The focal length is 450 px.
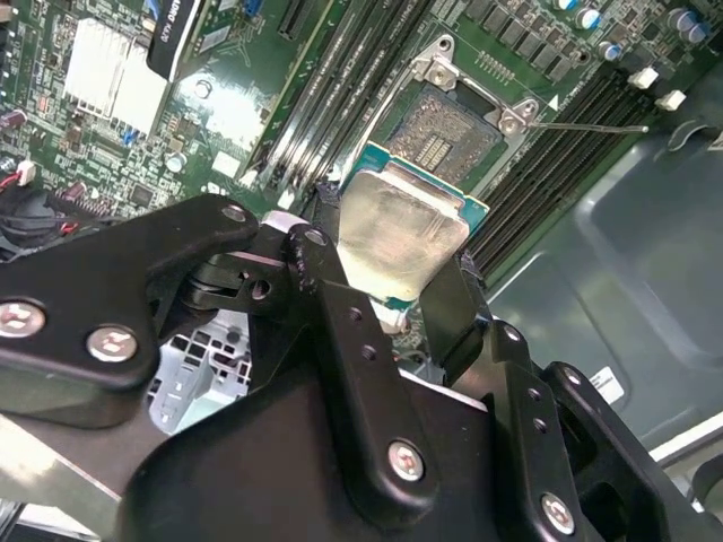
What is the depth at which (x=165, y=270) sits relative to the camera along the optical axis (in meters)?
0.079

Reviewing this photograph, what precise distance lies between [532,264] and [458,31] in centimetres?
14.2

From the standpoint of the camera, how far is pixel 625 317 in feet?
0.667

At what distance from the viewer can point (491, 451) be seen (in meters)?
0.082

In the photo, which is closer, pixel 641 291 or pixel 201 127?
pixel 641 291

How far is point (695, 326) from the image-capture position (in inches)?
6.85

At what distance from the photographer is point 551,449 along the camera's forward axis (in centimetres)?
8.0

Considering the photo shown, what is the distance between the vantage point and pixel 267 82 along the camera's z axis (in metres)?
0.228

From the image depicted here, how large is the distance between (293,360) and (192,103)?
0.192 metres

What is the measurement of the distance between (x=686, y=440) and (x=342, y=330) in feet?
0.473

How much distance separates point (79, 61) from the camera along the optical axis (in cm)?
21.5

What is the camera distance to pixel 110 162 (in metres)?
0.254

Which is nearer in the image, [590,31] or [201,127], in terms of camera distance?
[590,31]

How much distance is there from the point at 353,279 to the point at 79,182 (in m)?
0.200

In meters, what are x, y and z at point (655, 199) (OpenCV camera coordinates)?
(0.147, -0.035, 0.220)

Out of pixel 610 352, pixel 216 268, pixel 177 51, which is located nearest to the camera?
pixel 216 268

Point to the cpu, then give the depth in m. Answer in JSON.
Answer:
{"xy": [401, 232], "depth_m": 0.145}

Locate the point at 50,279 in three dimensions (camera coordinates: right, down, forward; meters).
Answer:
(-0.044, 0.002, 0.064)
